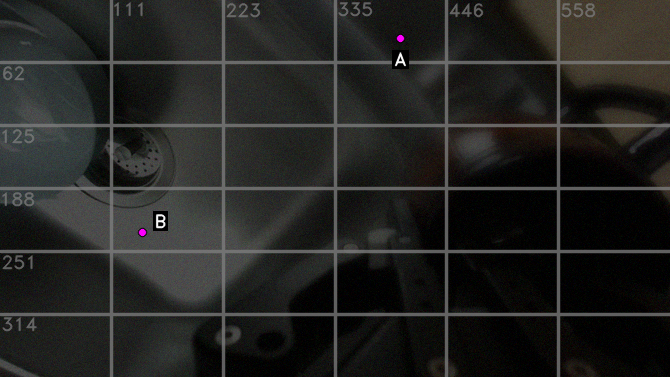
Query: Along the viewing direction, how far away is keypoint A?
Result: Approximately 22.2 centimeters.
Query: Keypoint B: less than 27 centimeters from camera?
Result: No.
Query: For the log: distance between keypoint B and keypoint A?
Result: Approximately 35.7 centimeters.
